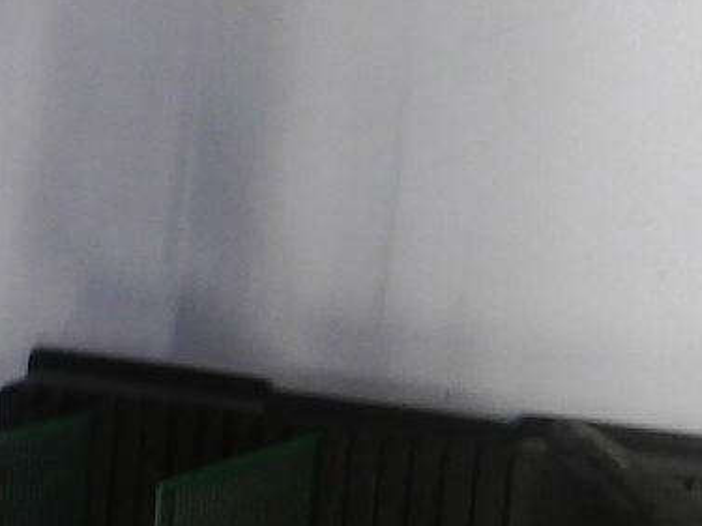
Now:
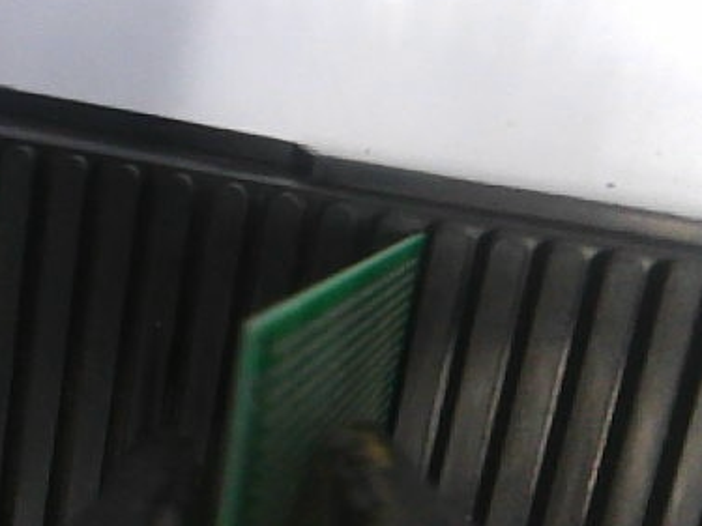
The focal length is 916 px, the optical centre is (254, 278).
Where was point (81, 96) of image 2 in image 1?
[143, 359]
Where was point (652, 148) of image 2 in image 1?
[463, 373]
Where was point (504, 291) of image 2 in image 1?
[360, 463]
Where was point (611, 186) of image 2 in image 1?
[443, 396]
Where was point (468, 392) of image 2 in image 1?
[348, 521]
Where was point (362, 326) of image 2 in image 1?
[263, 487]
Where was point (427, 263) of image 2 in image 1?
[318, 450]
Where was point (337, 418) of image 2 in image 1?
out of view
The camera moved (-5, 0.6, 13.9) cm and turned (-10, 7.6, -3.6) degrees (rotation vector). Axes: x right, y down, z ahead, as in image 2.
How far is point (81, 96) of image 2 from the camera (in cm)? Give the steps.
In image 1: (143, 359)
Lens distortion: small
With the camera's turn undone = (143, 359) rotated by (10, -7.6, 3.6) degrees = (17, 187)
Shift in y = 187 − 96 = 91 px
Pixels from centre = 187 − 278 = -91 px
Depth = (focal length × move down − pixels from centre × move ahead) ÷ shift = (916 × 0.6 − (-91) × 13.9) ÷ 91 = (549.6 − (-1264.9)) ÷ 91 = 1814.5 ÷ 91 = 19.9 cm
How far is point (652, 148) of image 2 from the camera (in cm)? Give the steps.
In image 1: (463, 373)
Lens distortion: small
With the camera's turn undone = (463, 373) rotated by (10, -7.6, 3.6) degrees = (336, 221)
Shift in x = 336 − 652 = -316 px
Pixels from centre = 336 − 254 = 82 px
Depth = (focal length × move right − pixels from centre × move ahead) ÷ shift = (916 × (-5) − 82 × 13.9) ÷ (-316) = (-4580 − 1139.8) ÷ (-316) = -5719.8 ÷ (-316) = 18.1 cm
